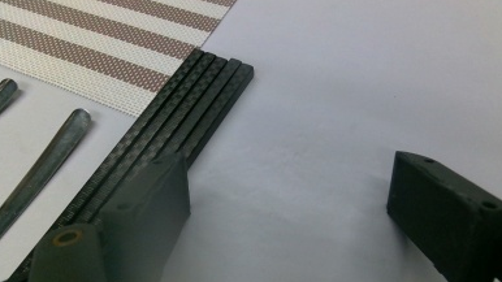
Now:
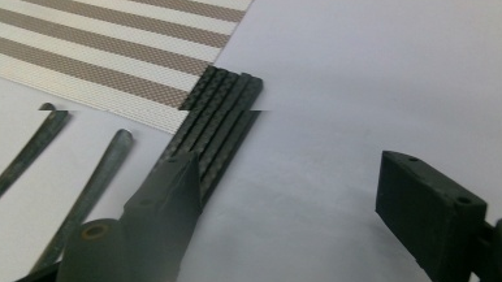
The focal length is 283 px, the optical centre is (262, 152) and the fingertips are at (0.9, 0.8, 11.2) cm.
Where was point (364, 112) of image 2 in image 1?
[356, 106]
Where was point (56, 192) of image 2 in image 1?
out of view
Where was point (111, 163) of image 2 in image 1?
[63, 146]
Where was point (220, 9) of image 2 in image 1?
out of view
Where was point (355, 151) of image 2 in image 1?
[343, 145]
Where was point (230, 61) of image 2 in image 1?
[219, 47]
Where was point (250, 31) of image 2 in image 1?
[241, 19]
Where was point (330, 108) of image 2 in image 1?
[322, 101]
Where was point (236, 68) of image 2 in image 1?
[224, 54]
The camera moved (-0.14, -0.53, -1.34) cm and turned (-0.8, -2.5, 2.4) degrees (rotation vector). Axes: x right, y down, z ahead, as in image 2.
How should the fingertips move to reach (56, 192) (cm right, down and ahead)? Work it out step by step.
Same point in image 1: out of view, so can't triangulate
Depth by eye ≈ 12.8 cm
Right of the camera = (x − centre x) × depth ÷ focal length = (56 − 262) × 12.8 ÷ 283 = -9.3 cm
Down from the camera = (y − centre y) × depth ÷ focal length = (192 − 152) × 12.8 ÷ 283 = 1.8 cm
From the fingertips = (right, down, depth) − fingertips = (-9.3, 1.8, 12.8) − (0.9, 0.8, 11.2) = (-10.2, 1.0, 1.6) cm
Is that point where the fingertips would close? no
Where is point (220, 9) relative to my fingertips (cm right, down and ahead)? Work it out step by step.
Same point in image 1: out of view, so can't triangulate
Depth by eye ≈ 17.8 cm
Right of the camera = (x − centre x) × depth ÷ focal length = (220 − 262) × 17.8 ÷ 283 = -2.6 cm
Down from the camera = (y − centre y) × depth ÷ focal length = (9 − 152) × 17.8 ÷ 283 = -9.0 cm
From the fingertips = (right, down, depth) − fingertips = (-2.6, -9.0, 17.8) − (0.9, 0.8, 11.2) = (-3.5, -9.8, 6.6) cm
Is that point where the fingertips would close? no
